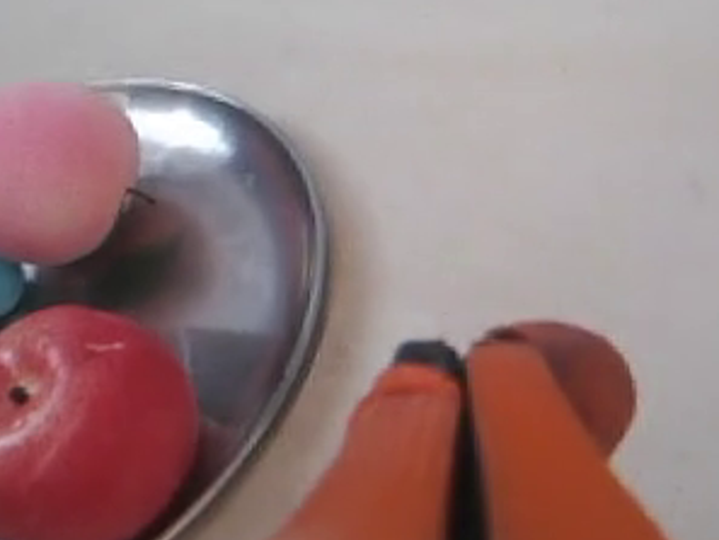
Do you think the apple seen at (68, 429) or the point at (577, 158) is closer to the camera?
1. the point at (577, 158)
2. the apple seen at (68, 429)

2. the apple seen at (68, 429)

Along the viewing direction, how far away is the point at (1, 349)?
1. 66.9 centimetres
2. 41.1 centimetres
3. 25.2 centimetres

2. 41.1 centimetres

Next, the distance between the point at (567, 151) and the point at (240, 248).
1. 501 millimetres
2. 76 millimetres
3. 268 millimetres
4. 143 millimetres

4. 143 millimetres

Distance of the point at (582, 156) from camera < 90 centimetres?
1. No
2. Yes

2. Yes

